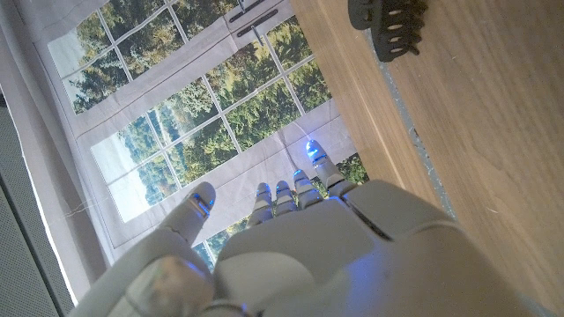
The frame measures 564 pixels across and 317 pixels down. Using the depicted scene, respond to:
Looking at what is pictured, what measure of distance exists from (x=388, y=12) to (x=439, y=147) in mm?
148

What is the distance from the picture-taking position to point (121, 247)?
0.564 metres

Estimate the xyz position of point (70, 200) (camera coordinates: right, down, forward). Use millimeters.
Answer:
(-596, 99, 570)

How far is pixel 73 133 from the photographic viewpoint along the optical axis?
58.6 cm

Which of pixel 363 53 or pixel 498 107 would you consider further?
pixel 363 53

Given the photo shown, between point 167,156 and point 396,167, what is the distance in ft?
1.838

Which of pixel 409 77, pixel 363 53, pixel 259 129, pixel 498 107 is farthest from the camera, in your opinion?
pixel 259 129

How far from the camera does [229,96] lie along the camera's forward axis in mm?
544

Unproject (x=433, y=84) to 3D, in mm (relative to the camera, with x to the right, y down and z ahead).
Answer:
(152, -71, 193)

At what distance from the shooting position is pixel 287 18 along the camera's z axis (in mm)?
525

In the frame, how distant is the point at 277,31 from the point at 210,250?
57.6 centimetres

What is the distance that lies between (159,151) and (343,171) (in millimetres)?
514

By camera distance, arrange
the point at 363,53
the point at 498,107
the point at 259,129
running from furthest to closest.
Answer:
the point at 259,129 > the point at 363,53 > the point at 498,107

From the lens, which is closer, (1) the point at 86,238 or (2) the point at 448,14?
(2) the point at 448,14

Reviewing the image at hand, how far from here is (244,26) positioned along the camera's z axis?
53.6 centimetres

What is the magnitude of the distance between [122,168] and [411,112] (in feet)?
2.290

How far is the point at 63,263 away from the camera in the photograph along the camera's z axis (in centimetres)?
54.7

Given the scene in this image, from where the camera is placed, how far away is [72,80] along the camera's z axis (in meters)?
0.592

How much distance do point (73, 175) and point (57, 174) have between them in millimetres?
38

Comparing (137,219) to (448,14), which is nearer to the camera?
(448,14)

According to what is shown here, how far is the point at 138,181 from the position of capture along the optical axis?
0.565 meters

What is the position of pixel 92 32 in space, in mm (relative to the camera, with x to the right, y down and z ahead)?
(-550, -359, 589)

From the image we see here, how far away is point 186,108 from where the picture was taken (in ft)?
1.820
